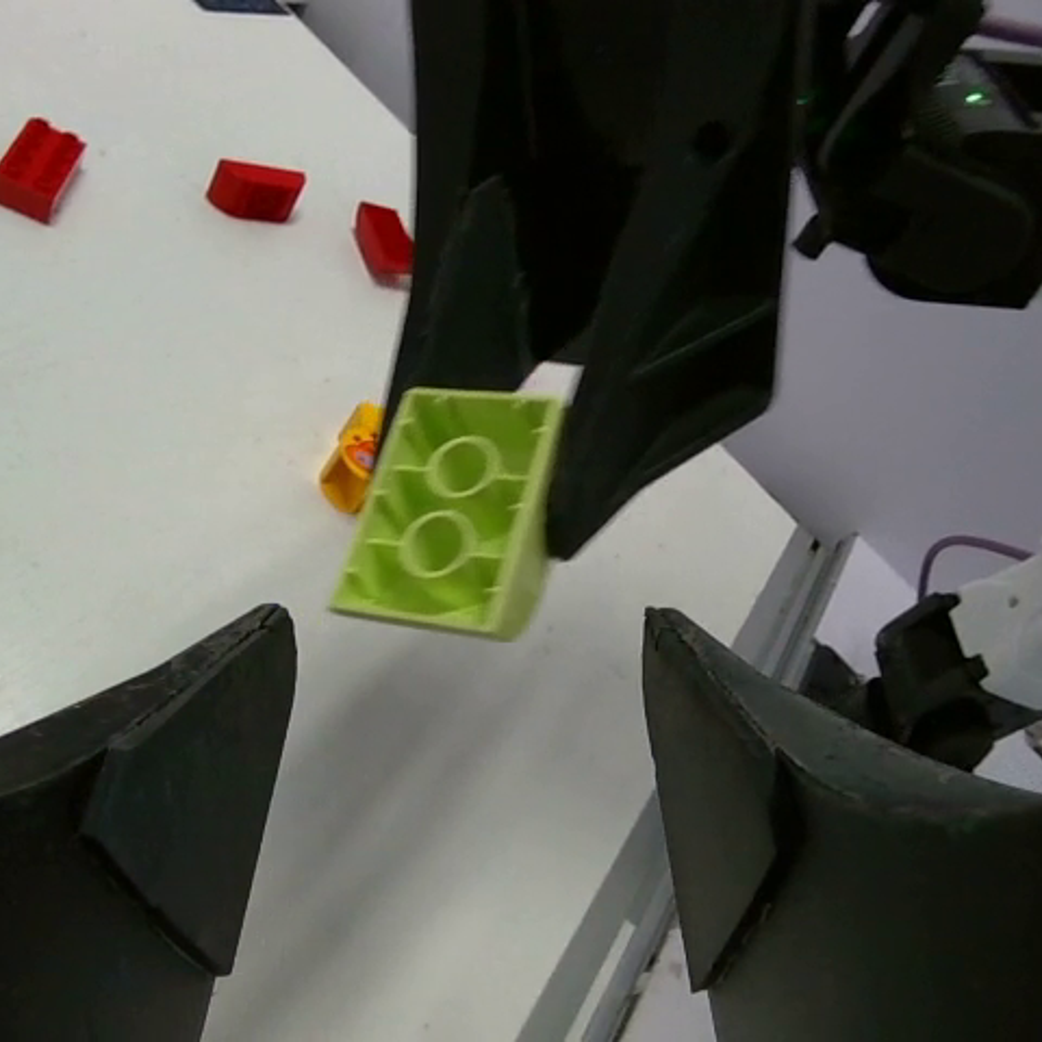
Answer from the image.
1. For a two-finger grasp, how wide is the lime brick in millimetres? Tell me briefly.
33 mm
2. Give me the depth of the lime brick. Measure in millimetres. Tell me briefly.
It's about 156 mm away.
